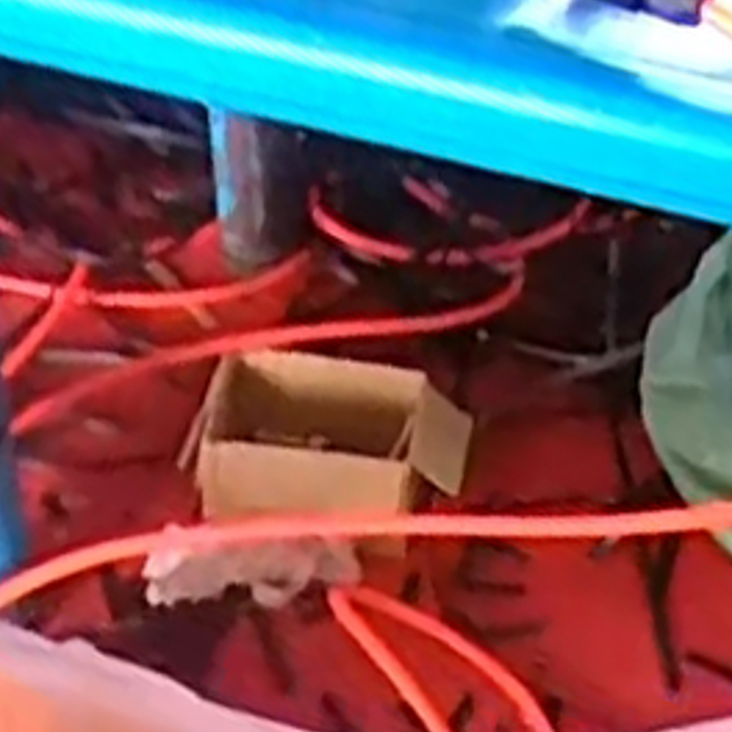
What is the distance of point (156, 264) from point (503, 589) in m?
0.440

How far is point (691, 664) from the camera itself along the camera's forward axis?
3.449ft

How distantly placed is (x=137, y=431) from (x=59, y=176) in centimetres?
31.2

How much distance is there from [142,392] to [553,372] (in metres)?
0.304

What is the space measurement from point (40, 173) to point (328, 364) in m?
0.432

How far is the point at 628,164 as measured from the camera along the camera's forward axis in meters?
0.581

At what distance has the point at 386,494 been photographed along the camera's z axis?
1084 millimetres

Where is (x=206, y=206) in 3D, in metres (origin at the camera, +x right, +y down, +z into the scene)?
(-0.131, -0.130, 1.428)

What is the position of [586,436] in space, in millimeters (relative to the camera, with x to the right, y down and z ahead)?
(157, 50, 1219)

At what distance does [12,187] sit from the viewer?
1.458 m

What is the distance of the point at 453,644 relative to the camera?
1.051 metres

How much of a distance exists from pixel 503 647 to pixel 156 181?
545 millimetres

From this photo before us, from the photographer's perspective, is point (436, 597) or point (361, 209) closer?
point (436, 597)

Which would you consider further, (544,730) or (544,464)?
(544,464)

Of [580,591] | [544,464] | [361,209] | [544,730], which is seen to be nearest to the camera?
[544,730]

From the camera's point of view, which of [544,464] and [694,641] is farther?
[544,464]

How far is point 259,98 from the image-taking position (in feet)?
2.022

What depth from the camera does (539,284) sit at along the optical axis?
1333mm

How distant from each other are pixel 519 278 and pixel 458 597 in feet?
1.057

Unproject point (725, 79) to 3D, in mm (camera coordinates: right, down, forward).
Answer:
(120, -96, 579)

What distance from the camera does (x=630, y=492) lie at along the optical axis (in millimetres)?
1191

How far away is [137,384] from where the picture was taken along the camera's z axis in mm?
1209

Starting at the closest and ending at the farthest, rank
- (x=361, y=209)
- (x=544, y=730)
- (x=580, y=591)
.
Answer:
(x=544, y=730) < (x=580, y=591) < (x=361, y=209)
